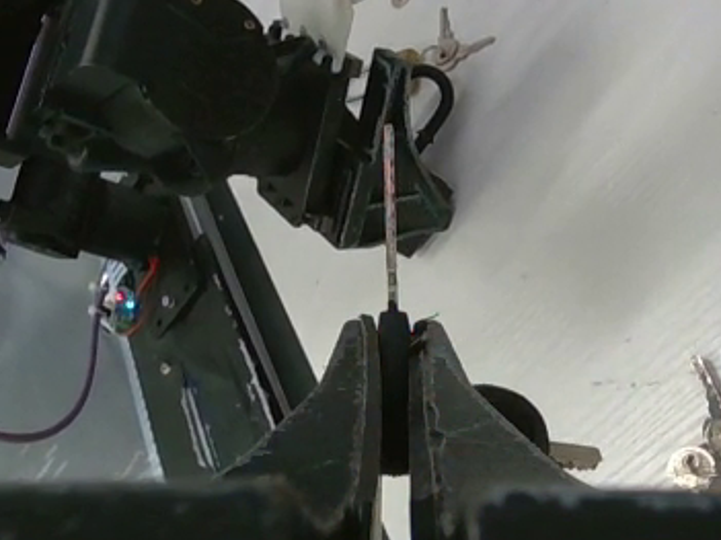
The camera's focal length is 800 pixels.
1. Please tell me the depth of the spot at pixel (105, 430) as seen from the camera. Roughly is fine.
Approximately 0.68 m
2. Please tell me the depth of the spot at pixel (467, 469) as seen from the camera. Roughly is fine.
Approximately 0.08 m
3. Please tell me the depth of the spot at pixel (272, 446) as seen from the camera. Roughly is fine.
Approximately 0.09 m
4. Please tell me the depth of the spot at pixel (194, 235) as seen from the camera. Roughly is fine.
Approximately 0.66 m
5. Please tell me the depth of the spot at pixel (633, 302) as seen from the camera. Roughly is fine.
Approximately 0.37 m
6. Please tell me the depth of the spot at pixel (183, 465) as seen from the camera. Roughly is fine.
Approximately 0.58 m
